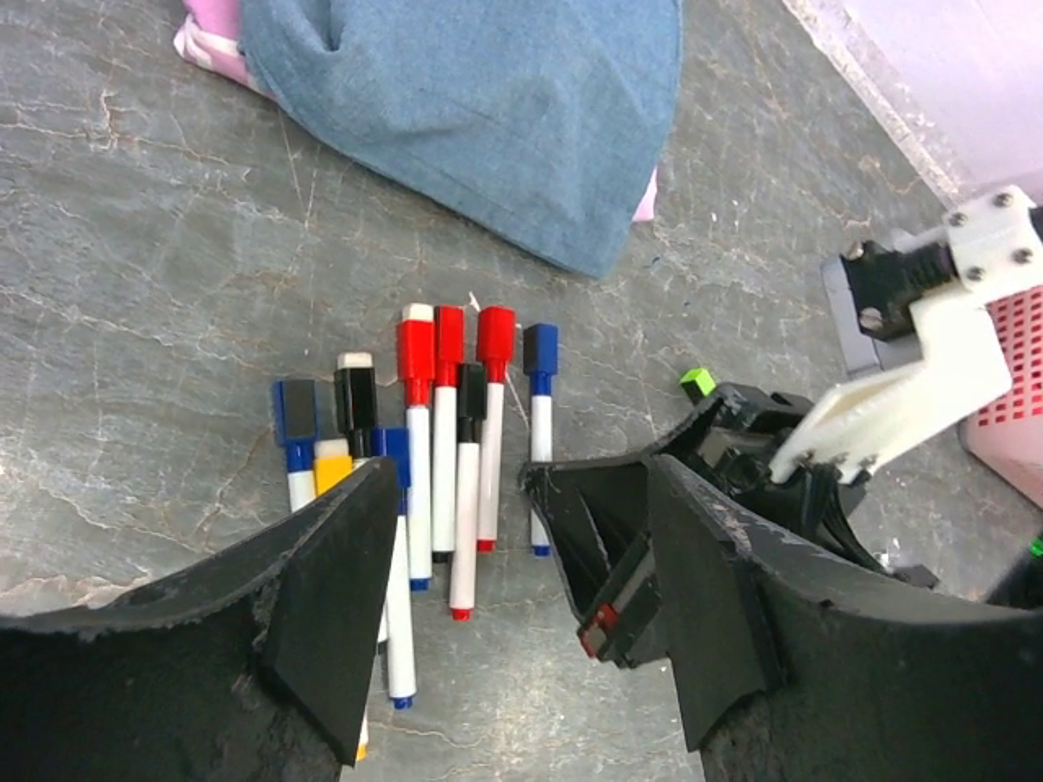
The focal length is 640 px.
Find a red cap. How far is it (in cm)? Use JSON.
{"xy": [494, 318], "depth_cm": 27.8}
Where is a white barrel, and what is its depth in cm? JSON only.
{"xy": [444, 456], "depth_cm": 25.8}
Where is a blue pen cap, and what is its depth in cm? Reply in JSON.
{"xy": [541, 338], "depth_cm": 28.7}
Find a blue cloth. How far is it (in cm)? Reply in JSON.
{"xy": [523, 114], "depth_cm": 26.2}
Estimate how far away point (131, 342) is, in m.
0.210
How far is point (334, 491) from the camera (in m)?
0.120
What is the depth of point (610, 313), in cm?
33.2
